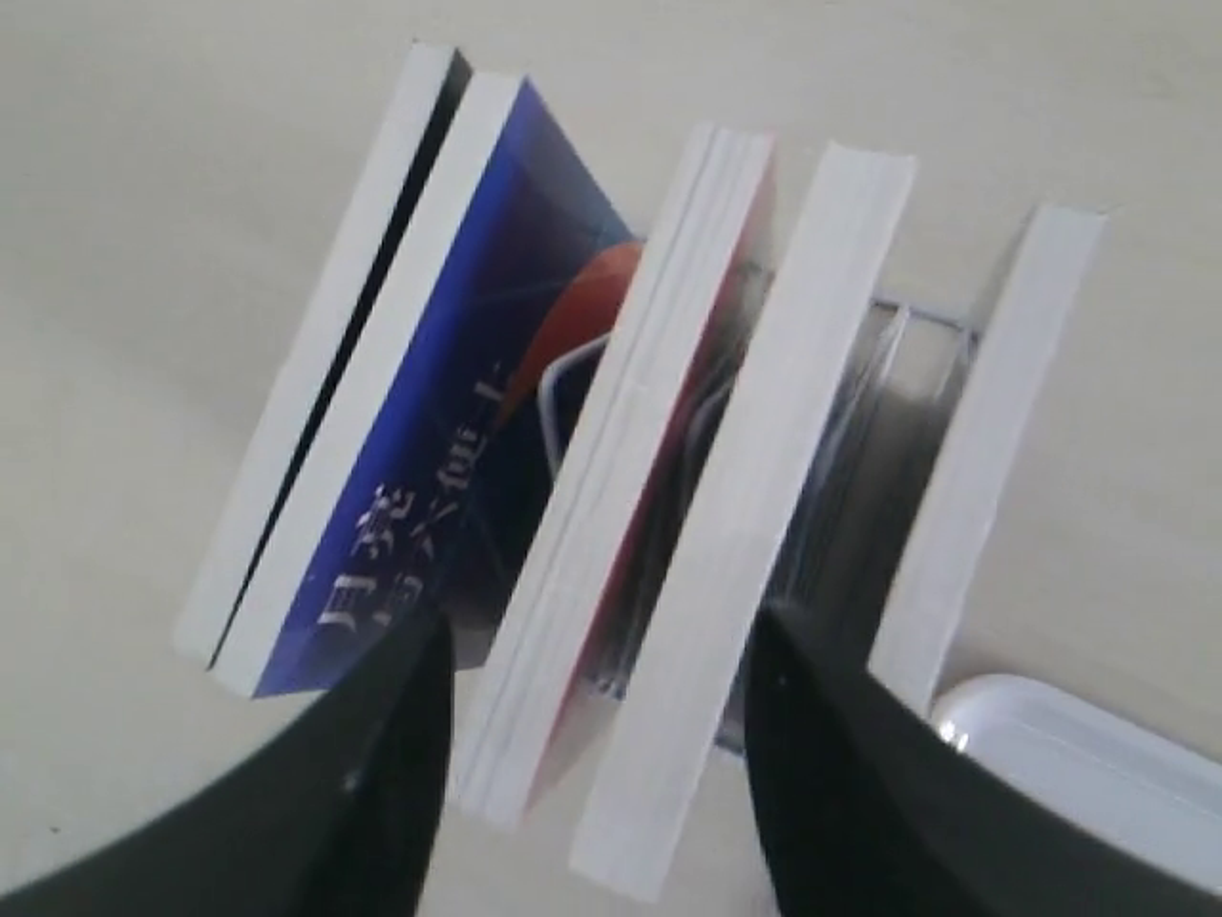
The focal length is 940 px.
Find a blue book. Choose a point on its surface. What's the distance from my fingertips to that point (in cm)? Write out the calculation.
Where the fingertips would meet: at (603, 668), depth ≈ 12.0 cm
Blue book: at (510, 220), depth ≈ 21.5 cm
Forward = object depth - fingertip depth = 21.5 - 12.0 = 9.5 cm
Right of the fingertips ≈ -2.2 cm
Down from the fingertips ≈ -7.7 cm
Distance = √(forward² + right² + down²) = √(9.5² + (-2.2)² + (-7.7)²) = 12.4 cm
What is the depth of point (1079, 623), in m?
0.341
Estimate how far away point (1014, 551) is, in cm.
35.0
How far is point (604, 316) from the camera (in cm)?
26.0
